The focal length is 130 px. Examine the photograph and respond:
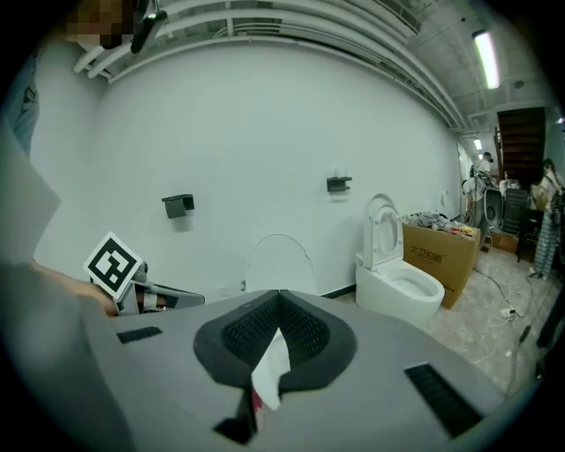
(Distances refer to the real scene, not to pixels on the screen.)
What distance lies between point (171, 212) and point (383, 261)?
4.932 ft

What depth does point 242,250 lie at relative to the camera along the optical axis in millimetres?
907

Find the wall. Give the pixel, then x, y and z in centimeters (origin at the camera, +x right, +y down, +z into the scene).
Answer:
(264, 132), at (-13.1, -62.8, 81.7)

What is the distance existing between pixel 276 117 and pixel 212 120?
45.6 cm

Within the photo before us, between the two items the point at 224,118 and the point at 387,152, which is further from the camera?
the point at 387,152

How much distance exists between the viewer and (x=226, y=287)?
91.9 cm

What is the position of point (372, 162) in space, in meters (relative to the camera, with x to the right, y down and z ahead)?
(0.812, -0.555, 1.028)

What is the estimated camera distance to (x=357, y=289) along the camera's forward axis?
1013 mm

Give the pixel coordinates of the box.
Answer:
(445, 257)

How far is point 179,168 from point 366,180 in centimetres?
147.3

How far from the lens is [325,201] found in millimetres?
984

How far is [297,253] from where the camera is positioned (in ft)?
2.132

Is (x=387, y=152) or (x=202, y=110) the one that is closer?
(x=202, y=110)

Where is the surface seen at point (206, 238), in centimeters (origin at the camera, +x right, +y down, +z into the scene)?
(-53.2, 10.6, 84.5)

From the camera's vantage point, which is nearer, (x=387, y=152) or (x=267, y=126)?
(x=267, y=126)

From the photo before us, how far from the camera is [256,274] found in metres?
0.637

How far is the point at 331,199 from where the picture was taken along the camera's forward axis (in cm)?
99.2

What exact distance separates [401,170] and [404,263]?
39.52 inches

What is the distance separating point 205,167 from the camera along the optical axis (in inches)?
30.51
